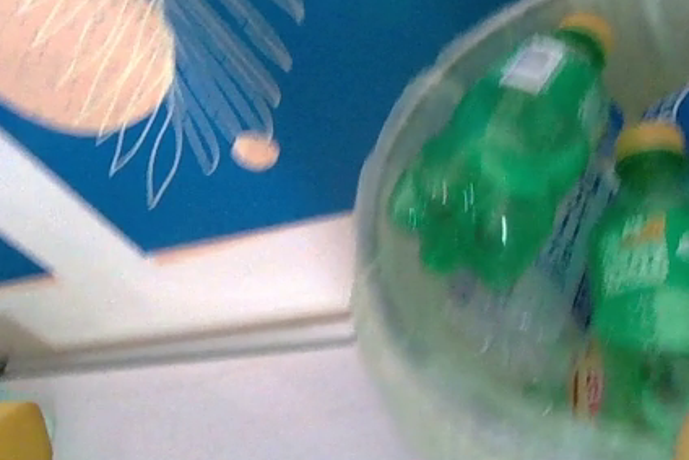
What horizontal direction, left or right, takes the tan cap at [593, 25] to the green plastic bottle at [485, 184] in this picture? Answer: left
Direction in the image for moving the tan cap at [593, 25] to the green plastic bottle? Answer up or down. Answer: down
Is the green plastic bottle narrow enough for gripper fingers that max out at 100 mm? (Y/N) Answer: Y
